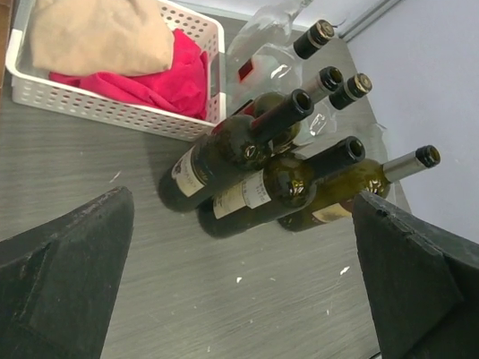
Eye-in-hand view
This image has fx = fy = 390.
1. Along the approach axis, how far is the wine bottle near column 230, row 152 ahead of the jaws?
0.192 meters
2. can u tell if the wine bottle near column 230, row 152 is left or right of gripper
Left
